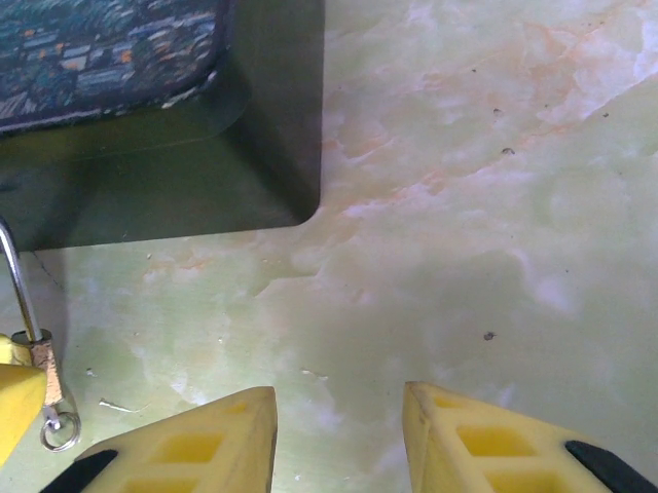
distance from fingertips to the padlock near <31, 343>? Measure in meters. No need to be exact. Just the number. 0.14
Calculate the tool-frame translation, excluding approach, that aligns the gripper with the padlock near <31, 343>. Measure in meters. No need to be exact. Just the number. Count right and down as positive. -0.12, 0.03
